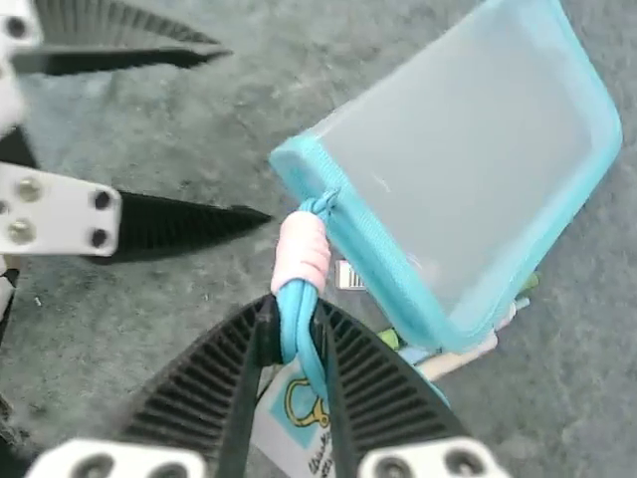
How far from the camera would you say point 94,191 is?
12.4cm

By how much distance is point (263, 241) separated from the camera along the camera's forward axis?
0.889ft

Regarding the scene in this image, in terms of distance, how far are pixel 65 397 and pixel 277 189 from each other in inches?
6.65

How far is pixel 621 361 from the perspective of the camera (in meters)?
0.299

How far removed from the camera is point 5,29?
11.9cm

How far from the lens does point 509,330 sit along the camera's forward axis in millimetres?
289

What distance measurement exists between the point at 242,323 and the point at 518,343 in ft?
0.750

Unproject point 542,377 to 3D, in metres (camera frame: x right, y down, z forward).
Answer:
(0.139, 0.089, 0.291)

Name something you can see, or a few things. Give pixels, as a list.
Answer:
- white tag (296, 404)
- blue zipper cord (296, 344)

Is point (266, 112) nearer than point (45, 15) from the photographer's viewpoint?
No

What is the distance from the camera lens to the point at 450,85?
26.7cm

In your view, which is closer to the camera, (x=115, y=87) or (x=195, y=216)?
(x=195, y=216)

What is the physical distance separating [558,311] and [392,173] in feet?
0.498

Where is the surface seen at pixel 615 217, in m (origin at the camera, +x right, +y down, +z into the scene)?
(0.195, -0.015, 0.305)

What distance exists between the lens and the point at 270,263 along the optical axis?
27.1 cm

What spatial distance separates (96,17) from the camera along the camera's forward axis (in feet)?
0.477

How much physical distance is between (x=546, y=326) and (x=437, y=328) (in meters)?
0.119

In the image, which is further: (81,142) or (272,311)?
(81,142)
